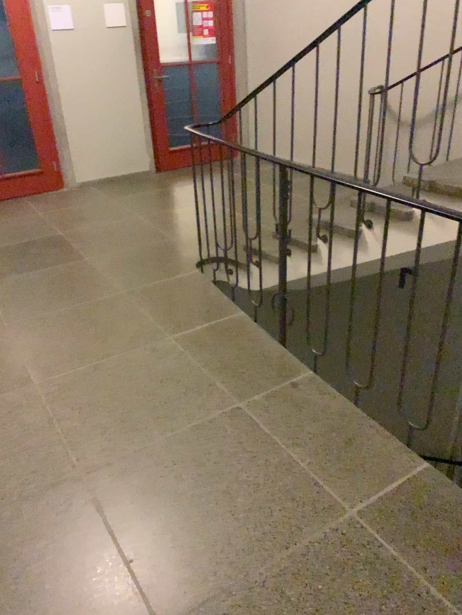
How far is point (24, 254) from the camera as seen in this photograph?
12.7ft

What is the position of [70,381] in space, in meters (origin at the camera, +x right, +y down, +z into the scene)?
(-0.74, 0.38, 2.39)

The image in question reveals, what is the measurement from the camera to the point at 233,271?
11.1ft

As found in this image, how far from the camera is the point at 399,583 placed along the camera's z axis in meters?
1.46

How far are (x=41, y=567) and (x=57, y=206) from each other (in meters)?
3.95

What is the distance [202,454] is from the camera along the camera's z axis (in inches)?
76.5

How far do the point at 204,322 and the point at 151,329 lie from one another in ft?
0.96

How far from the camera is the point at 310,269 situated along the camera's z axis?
265 cm

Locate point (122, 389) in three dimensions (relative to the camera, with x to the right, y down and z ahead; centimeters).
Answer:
(-49, 40, 233)

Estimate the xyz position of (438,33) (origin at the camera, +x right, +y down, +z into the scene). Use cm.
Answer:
(160, -206, 396)

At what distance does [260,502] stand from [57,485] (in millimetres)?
719

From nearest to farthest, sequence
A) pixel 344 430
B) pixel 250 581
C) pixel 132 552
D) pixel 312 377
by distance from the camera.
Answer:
1. pixel 250 581
2. pixel 132 552
3. pixel 344 430
4. pixel 312 377

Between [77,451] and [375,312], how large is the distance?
1.29 metres

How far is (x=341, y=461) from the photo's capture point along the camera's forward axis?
1879 millimetres

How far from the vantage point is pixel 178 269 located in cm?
349

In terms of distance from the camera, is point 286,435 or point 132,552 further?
point 286,435

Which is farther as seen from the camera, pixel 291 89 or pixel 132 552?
pixel 291 89

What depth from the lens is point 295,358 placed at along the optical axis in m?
2.42

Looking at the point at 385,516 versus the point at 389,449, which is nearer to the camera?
the point at 385,516

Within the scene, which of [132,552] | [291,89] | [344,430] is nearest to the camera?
[132,552]

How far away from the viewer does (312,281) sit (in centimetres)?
250

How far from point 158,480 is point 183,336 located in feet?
3.29

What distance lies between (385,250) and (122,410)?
1441 millimetres
